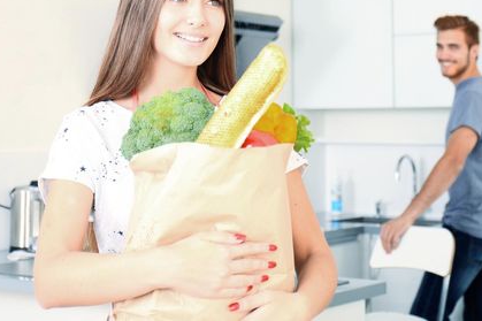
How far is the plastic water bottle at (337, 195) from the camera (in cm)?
510.2
